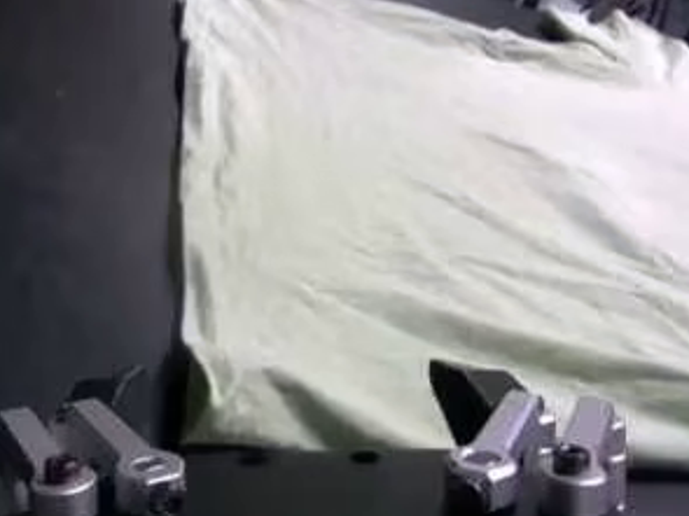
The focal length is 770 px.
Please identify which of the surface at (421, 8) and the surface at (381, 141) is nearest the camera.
The surface at (381, 141)

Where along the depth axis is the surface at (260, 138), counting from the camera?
39.0 centimeters

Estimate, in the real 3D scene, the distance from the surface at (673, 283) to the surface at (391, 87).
20.4 centimeters

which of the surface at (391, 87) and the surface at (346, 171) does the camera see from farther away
The surface at (391, 87)

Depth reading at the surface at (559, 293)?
36.0 centimeters

